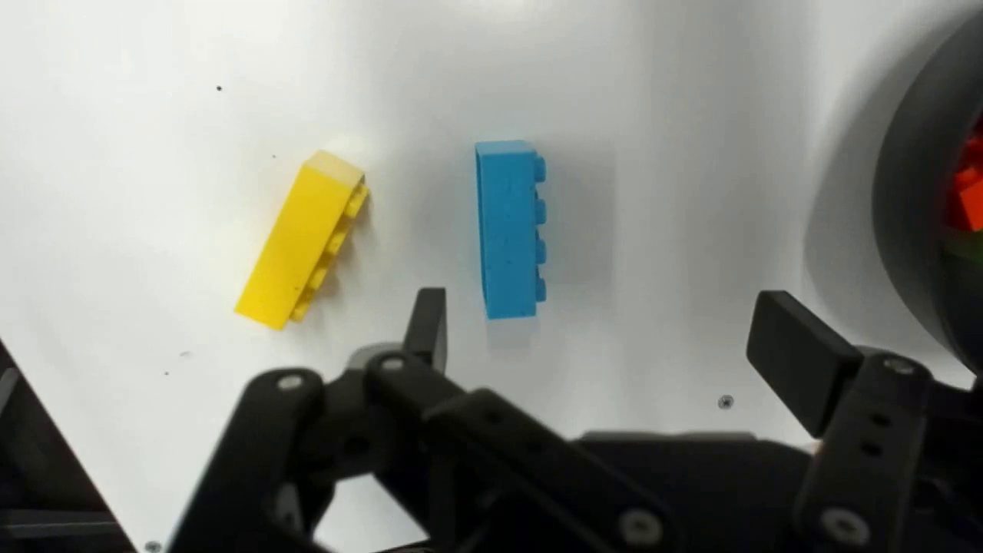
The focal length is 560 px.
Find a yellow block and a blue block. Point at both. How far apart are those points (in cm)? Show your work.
Yellow block: pixel (299, 239), depth ~ 20.3 cm
Blue block: pixel (508, 230), depth ~ 20.7 cm
Difference in the image plane ~ 7.5 cm
Depth difference = 20.7 - 20.3 = 0.4 cm
Total distance = sqrt(difference in the image plane**2 + depth difference**2) = sqrt(7.5**2 + 0.4**2) = 7.5 cm
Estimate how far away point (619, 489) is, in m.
0.073
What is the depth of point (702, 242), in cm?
24.8
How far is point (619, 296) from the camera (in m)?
0.255
